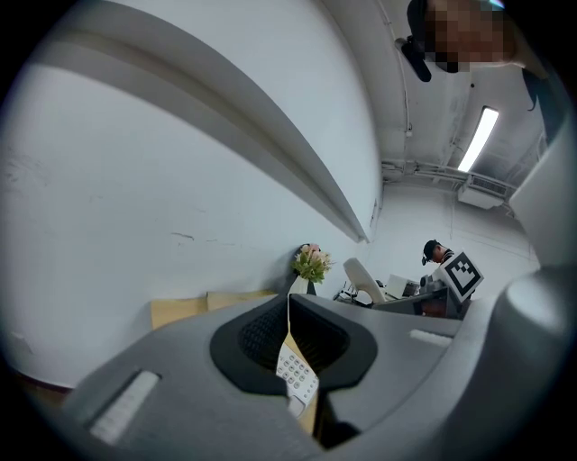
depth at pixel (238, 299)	51.2 cm
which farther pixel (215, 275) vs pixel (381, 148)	Pixel (381, 148)
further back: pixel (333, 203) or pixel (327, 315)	Pixel (333, 203)
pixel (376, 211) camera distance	281.4 cm
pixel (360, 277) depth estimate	22.1 cm
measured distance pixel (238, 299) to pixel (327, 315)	55.4 cm
